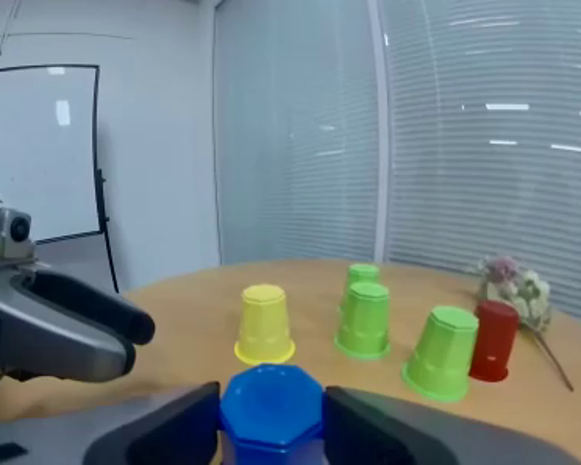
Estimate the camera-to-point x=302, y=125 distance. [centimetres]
Approx. 97.5 centimeters
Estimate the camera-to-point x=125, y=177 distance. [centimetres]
Approx. 125.6 centimeters
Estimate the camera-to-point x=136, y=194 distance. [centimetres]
Approx. 129.6 centimeters
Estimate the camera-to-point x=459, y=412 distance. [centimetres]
Approx. 15.6 centimeters
